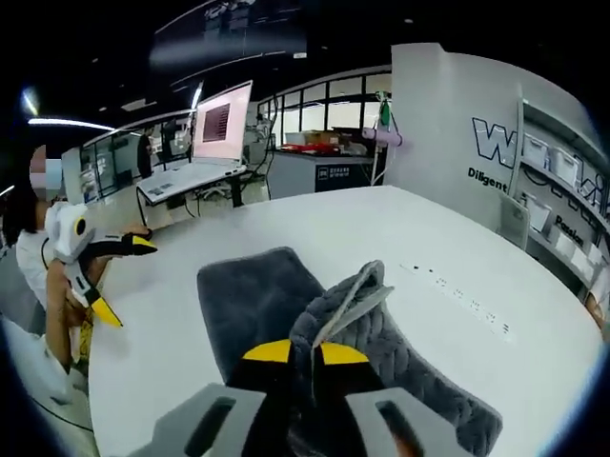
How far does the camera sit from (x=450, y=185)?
1.834 metres

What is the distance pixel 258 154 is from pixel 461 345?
4.520 metres

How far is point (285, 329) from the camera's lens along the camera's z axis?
0.216 metres

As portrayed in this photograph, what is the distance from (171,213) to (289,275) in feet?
9.968

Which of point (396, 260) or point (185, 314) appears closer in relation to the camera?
point (185, 314)

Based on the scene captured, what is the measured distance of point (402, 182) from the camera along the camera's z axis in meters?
2.262

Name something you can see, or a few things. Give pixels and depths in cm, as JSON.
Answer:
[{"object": "lettered white wall", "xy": [449, 114], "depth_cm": 147.8}, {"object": "towel", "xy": [250, 299], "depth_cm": 25.4}, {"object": "table", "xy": [429, 238], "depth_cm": 46.0}, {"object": "desk", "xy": [191, 176], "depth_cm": 43.0}, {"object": "large monitor", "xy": [222, 122], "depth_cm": 46.1}]

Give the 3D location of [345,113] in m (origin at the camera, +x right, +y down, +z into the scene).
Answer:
(0.753, -2.497, 3.151)

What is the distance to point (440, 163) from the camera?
5.992 feet

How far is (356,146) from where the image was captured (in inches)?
85.67

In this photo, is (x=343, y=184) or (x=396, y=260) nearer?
(x=396, y=260)

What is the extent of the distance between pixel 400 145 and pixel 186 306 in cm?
240.9

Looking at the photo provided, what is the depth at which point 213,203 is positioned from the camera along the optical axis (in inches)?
117.52

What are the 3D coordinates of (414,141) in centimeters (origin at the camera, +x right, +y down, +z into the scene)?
(133.1, -127.6, 195.5)

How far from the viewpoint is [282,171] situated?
8.157ft

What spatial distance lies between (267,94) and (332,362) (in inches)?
259.96

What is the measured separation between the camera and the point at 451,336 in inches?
8.15

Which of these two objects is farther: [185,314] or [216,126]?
[216,126]
